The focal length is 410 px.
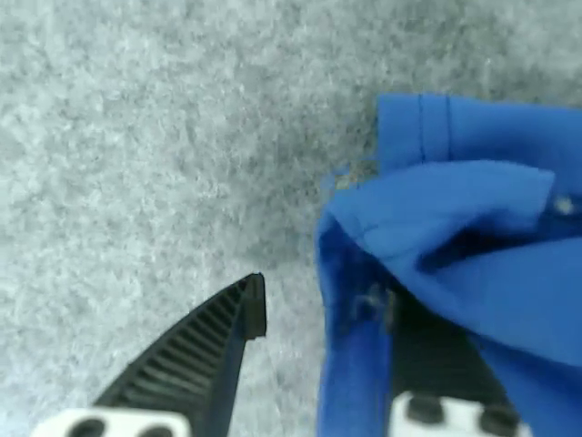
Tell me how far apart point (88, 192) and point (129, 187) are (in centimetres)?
1.4

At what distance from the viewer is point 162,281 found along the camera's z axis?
0.145m

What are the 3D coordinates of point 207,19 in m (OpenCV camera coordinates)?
(-0.021, -0.056, 0.119)

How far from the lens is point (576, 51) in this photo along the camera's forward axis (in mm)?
116

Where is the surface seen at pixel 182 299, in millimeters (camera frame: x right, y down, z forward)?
(-36, 30, 147)

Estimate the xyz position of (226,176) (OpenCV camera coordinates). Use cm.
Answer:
(-1.8, -1.3, 13.3)

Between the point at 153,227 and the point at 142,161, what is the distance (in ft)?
0.072

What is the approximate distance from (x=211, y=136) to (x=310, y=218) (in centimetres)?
4.1

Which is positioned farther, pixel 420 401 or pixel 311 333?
pixel 311 333

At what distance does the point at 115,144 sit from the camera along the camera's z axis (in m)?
0.131

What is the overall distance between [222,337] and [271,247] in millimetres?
45

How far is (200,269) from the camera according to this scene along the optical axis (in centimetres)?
14.3

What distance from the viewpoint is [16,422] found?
0.167 m

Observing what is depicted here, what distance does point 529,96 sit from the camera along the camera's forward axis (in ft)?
0.398

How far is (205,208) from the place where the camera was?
0.448 ft

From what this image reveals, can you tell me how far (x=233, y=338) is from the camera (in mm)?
105

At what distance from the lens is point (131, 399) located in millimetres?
80

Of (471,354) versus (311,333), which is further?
(311,333)

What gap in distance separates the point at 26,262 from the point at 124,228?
0.037m

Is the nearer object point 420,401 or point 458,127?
point 420,401

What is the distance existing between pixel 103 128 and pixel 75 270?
50 mm
